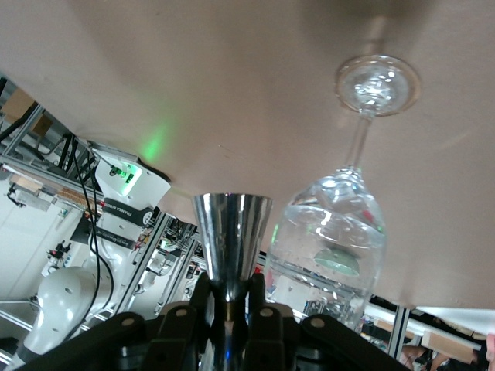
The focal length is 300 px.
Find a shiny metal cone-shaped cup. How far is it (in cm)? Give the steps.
Position in the image: (233, 219)
Edge pixels: (232, 193), (232, 301)
Size in the image = 301 − 193 = 108 px
Actual size ≈ 5.1 cm
Distance from the camera = focal length × actual size ÷ size in the image = 300 × 5.1 ÷ 108 = 14.2 cm
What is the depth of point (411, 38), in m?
0.203
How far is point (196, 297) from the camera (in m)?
0.134
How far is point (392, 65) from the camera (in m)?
0.228
